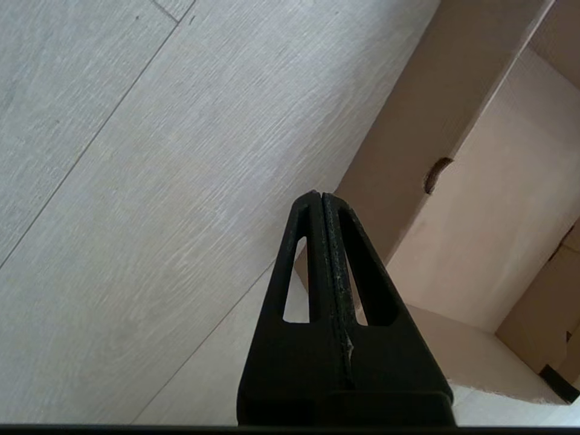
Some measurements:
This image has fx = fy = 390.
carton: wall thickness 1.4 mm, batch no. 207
I want to know how far the surface at (65, 295) is from the shoebox @ (504, 212). Use cm.
The real-world distance between the surface at (65, 295) and the shoebox @ (504, 212) is approximately 44.3 cm.
Let me know how far beyond the surface at (144, 124) the surface at (183, 409) sits along the viewing direction. Use cm.
Behind the surface at (144, 124), at a greater camera distance, sits the surface at (183, 409), by 17.5 cm.
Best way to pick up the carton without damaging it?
Pinch one wall gently, don't crush it.
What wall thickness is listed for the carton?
1.4 mm
Given 20 cm, is the shoebox @ (504, 212) nearer the camera than that? Write 1 for yes and 0 for no.
0
What distance is the surface at (65, 295) from the camera at? Use cm.
Looking through the camera, the surface at (65, 295) is about 36.2 cm away.
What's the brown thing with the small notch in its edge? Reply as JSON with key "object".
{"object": "cardboard box"}
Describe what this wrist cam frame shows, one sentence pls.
A black two-fingered gripper points down over a pale wood-look floor, with an open, empty-looking cardboard box partly in view on the right.
